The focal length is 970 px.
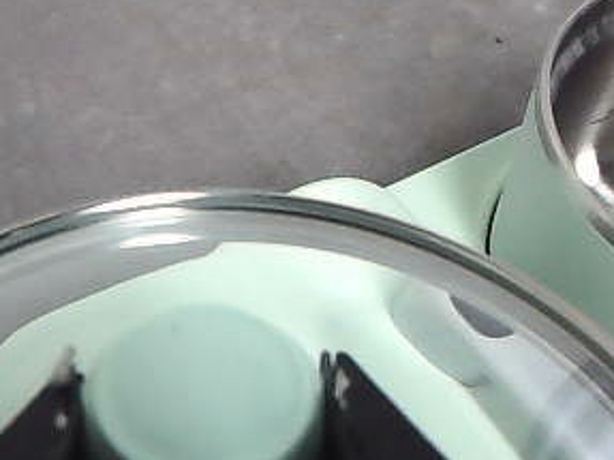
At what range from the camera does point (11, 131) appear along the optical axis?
0.48m

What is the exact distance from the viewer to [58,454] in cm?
9.5

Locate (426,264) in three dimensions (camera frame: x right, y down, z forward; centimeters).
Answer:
(2.3, 0.6, 18.9)

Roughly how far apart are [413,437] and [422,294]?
0.290ft

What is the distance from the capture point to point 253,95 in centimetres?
50.4

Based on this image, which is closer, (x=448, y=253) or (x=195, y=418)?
(x=195, y=418)

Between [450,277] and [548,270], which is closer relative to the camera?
[450,277]

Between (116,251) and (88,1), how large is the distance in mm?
382

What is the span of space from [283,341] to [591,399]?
3.03 inches

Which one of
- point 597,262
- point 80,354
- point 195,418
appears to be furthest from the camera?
point 597,262

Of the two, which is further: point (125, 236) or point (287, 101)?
point (287, 101)

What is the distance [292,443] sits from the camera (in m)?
0.11

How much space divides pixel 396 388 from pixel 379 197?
0.18m

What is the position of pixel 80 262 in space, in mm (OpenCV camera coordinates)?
(-44, 6, 186)

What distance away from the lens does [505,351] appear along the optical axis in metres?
0.18

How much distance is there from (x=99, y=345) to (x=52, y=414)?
2.99 inches

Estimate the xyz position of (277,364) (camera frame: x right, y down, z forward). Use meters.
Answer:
(-0.004, 0.016, 0.116)

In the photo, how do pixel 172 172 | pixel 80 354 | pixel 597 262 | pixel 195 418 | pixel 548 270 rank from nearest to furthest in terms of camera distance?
pixel 195 418, pixel 80 354, pixel 597 262, pixel 548 270, pixel 172 172

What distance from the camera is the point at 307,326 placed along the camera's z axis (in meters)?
0.19

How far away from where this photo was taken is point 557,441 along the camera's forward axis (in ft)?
0.57

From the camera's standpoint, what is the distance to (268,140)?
48.7 centimetres

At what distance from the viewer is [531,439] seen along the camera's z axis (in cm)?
17.6

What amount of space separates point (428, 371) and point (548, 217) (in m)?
0.16
